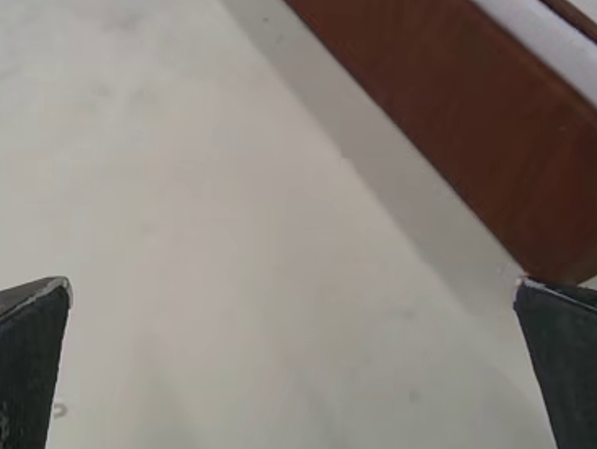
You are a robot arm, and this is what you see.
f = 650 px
> Looking at this photo, is the surface at [519, 255] or the surface at [98, 56] farther from where the picture was taken?
The surface at [98, 56].
> Looking at this photo, is the surface at [247, 15] or the surface at [522, 183] farther from where the picture was taken?
The surface at [247, 15].
> Looking at this photo, is the surface at [253, 387] or the surface at [279, 126] farther from where the picture was taken?
The surface at [279, 126].
> what is distance of the surface at [160, 275] to the camera
Give it in centimetres.
It's 16.7 cm away.
